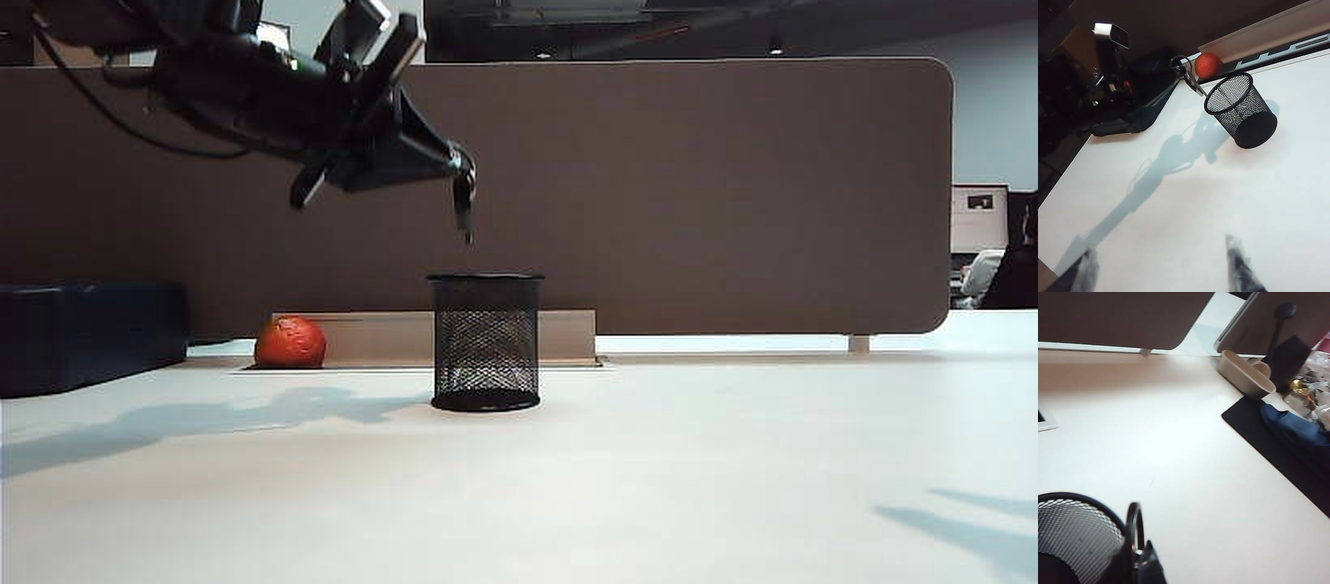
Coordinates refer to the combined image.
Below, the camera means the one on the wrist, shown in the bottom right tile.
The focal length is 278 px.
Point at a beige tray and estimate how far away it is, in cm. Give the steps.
Location: (1246, 373)
Endpoints: (1217, 360), (1276, 389)
Span in pixels = sqrt((1276 - 1217)**2 + (389 - 360)**2) = 66 px
Actual span ~ 19.2 cm
Distance = focal length * actual span / span in pixels = 278 * 19.2 / 66 = 80.9 cm
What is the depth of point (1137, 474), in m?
0.379
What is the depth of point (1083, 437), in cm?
37.1
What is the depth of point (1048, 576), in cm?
23.5
